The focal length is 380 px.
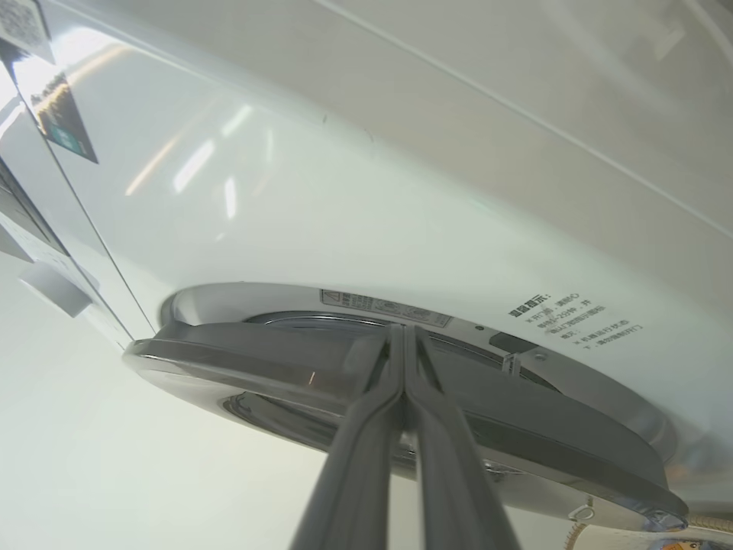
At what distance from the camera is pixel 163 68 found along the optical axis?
3.30 inches

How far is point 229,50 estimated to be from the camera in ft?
0.265

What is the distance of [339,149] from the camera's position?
85 millimetres

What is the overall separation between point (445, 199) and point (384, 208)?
0.017 m

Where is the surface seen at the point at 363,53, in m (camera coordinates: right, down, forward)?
(-0.001, -0.052, 0.088)

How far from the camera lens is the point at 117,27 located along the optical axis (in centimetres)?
8.1

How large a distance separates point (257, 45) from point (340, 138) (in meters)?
0.027

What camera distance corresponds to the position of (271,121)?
0.085 meters

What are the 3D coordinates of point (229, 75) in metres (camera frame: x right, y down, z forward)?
(-0.029, -0.043, 0.082)

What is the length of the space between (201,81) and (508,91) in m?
0.074

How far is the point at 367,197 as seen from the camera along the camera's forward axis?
97mm

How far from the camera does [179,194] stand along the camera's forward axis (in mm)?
125

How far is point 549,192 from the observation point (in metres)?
0.092

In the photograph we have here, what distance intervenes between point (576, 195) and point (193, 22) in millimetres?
96

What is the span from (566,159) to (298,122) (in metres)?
0.067

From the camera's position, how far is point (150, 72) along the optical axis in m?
0.086

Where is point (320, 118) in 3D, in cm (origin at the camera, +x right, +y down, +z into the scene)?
(-1.0, -3.4, 8.2)

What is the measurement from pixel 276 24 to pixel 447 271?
0.247 feet
